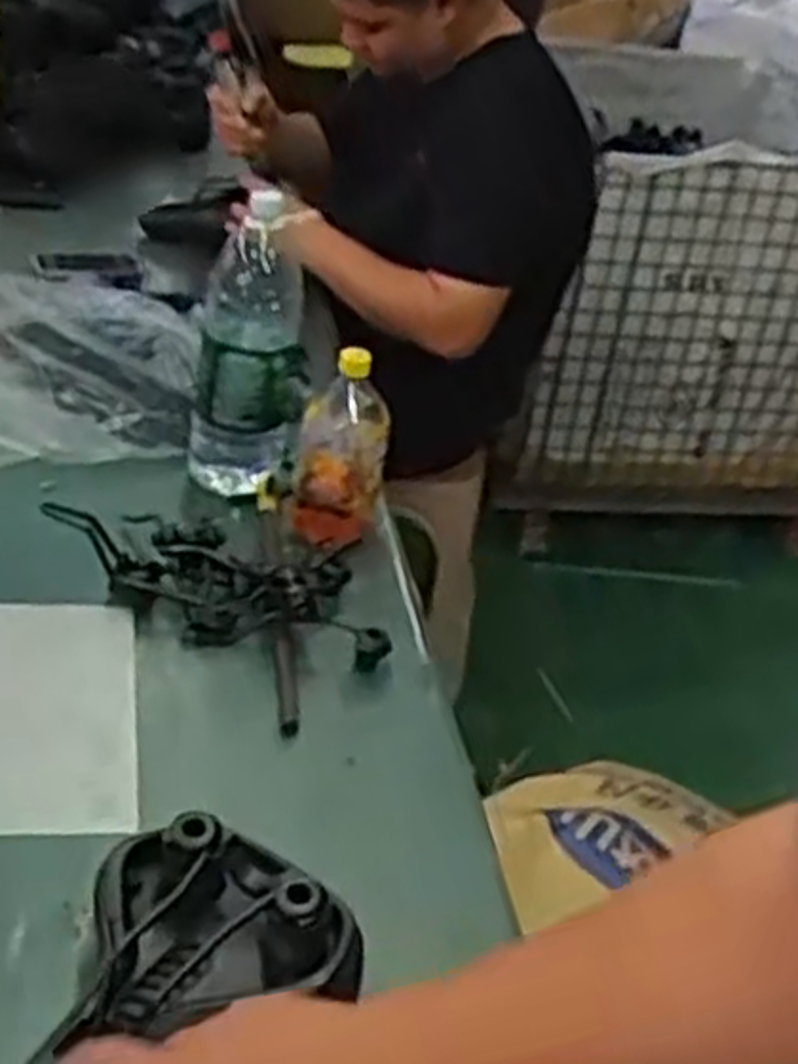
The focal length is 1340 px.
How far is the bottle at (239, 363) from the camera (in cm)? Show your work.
Edge pixels: (269, 187), (236, 500)
True span ≈ 33.5 cm
Span in the image = √((269 − 236)² + (500 − 187)²) = 315 px
Distance = focal length × true span ÷ span in the image = 1340 × 33.5 ÷ 315 = 142.5 cm
